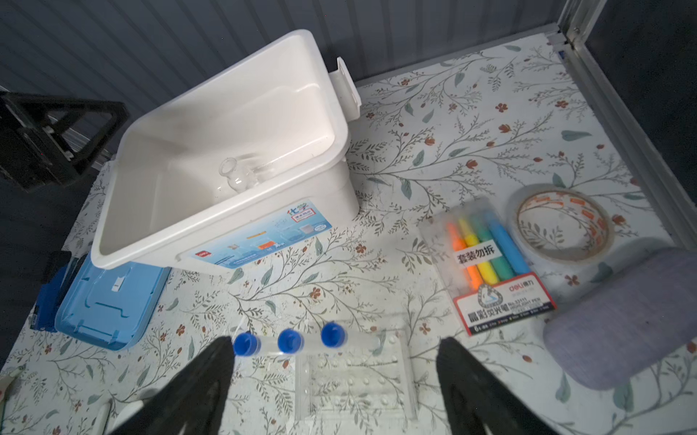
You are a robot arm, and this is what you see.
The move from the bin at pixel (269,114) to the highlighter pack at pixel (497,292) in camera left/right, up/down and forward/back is 29 centimeters right, 24 centimeters down and 14 centimeters back.
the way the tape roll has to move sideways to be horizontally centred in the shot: left.
